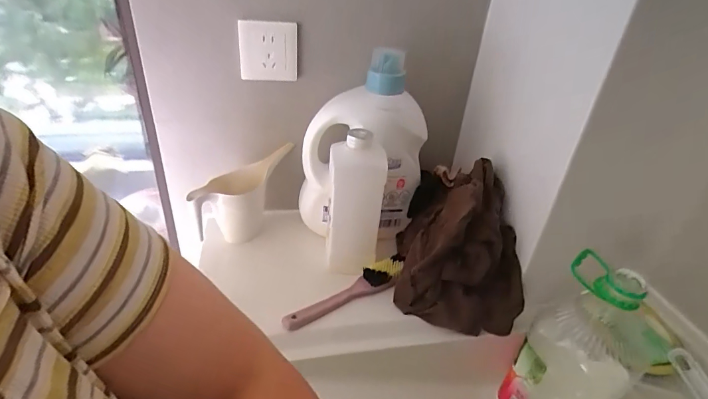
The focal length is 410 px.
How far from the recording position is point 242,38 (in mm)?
593

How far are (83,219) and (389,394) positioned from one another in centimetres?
47.0

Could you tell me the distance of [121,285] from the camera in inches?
9.04

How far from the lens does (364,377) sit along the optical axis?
553mm

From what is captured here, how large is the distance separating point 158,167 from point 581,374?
685 mm

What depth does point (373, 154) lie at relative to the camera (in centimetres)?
55.4

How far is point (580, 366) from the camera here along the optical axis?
0.479 m

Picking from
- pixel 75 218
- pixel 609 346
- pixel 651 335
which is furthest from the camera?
pixel 651 335

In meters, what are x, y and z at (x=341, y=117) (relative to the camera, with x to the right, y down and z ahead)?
(-0.019, -0.124, 0.612)

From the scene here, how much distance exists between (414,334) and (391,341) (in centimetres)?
3.6

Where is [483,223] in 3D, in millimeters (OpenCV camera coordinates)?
(178, 32, 558)

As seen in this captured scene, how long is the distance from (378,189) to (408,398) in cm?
29.7

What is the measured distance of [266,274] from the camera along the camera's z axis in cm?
71.0

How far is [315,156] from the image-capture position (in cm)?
67.0

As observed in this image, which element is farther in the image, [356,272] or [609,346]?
[356,272]

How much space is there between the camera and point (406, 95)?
610mm

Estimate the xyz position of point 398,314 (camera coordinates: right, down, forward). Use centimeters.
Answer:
(6.6, 16.9, 59.4)

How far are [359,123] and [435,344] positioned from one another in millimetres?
342

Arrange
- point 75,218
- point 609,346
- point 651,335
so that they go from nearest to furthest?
point 75,218, point 609,346, point 651,335

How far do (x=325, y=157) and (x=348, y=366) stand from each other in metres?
0.317

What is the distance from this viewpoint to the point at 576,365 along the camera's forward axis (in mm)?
481

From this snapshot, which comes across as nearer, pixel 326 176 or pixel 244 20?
pixel 244 20

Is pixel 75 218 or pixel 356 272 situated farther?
pixel 356 272
